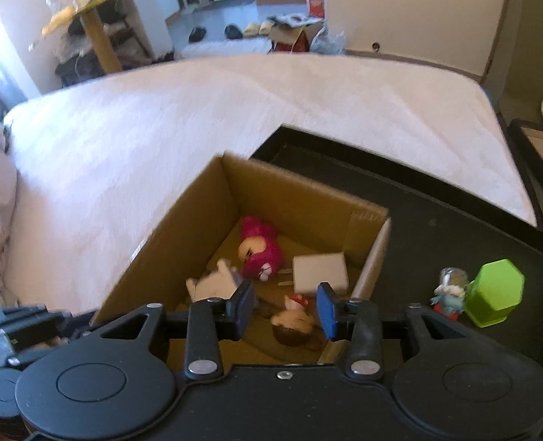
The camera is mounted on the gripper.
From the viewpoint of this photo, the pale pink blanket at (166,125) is 16.9 in away.
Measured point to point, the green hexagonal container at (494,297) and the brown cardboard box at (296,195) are 7.5 in apart.
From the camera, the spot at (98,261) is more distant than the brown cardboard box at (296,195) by 3.3 in.
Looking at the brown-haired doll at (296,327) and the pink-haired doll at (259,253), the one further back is the pink-haired doll.
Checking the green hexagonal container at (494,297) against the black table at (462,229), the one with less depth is the green hexagonal container.
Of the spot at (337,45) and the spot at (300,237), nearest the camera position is the spot at (300,237).
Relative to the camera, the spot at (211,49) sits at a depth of 59.1 in.
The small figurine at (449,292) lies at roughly 8.1 in from the camera.
